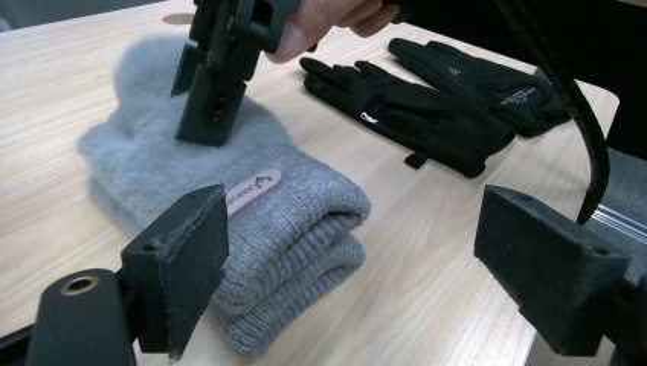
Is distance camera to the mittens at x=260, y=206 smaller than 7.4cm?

No

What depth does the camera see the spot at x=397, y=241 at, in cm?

The depth is 21.2cm.

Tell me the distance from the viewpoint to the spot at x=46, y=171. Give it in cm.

It's 23.7cm away.

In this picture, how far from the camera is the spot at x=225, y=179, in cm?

Around 15.8cm.

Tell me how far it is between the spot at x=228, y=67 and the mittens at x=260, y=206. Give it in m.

Somewhere around 0.061m.

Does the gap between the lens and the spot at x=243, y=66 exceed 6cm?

Yes

